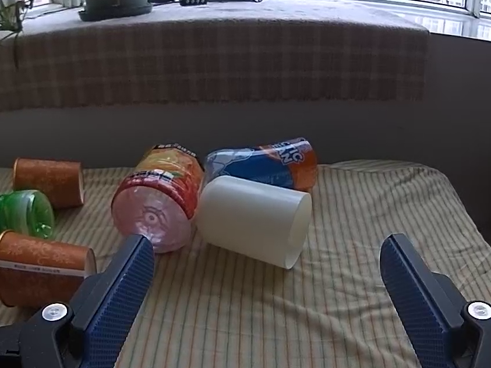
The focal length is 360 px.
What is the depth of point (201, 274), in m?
0.32
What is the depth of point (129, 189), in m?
0.31
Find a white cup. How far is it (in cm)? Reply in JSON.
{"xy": [262, 222], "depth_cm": 30.2}
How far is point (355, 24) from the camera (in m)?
0.53
